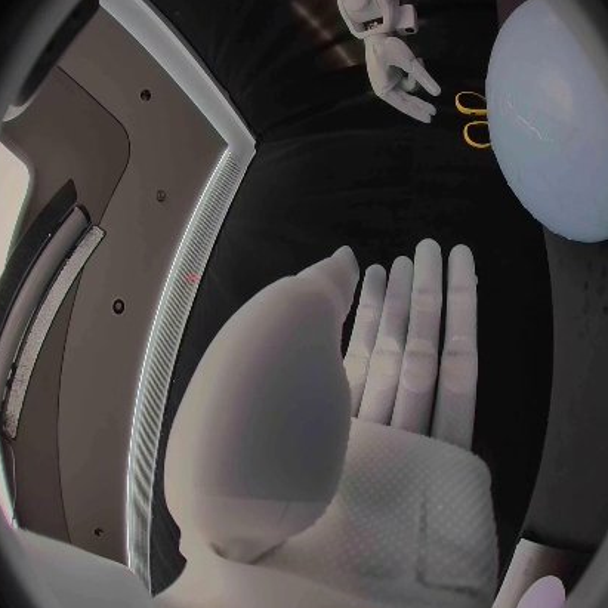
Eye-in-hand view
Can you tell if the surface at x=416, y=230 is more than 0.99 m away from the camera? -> nope
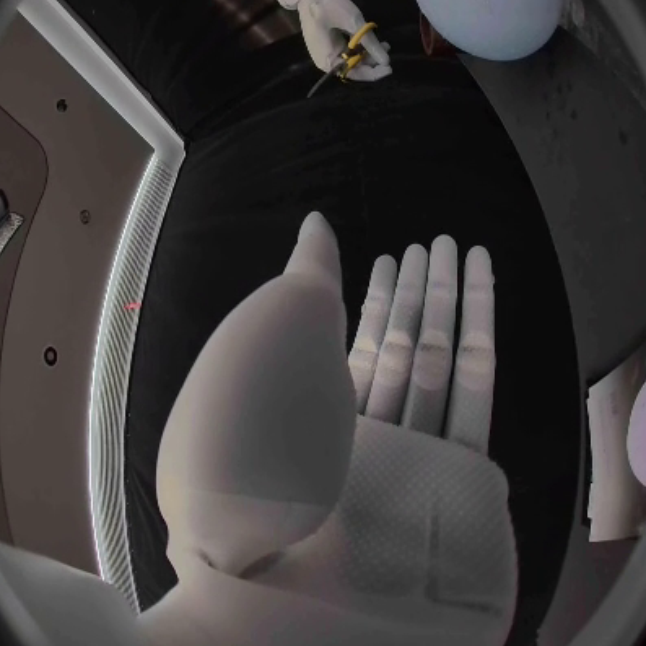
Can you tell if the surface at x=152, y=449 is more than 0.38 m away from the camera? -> yep
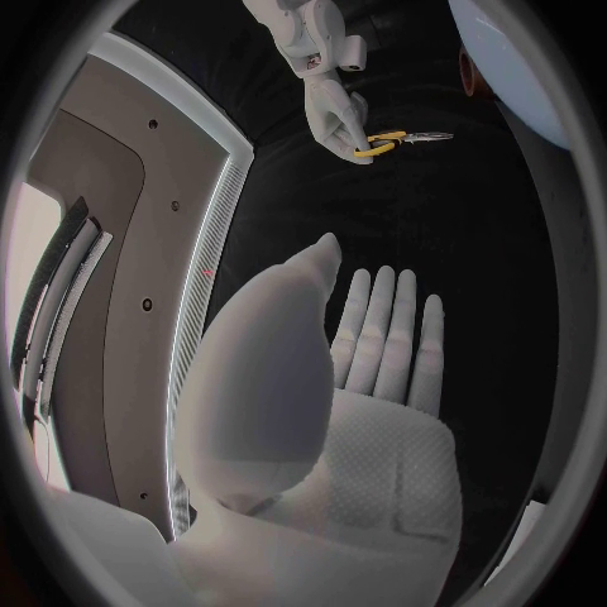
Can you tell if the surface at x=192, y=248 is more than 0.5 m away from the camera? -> yep
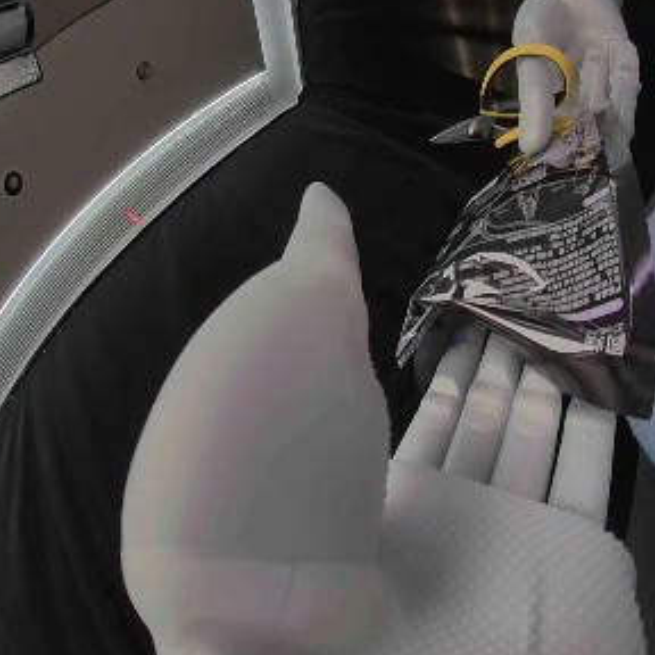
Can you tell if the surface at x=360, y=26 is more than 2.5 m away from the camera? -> nope
